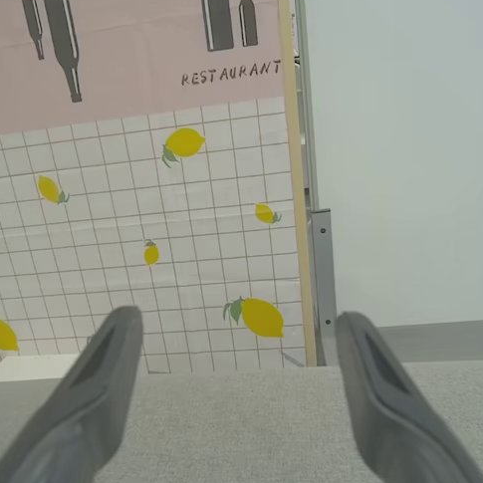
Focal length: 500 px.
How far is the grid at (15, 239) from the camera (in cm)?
108.0
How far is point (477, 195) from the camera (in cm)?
101.1
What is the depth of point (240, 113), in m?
0.875
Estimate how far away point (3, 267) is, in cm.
104.6
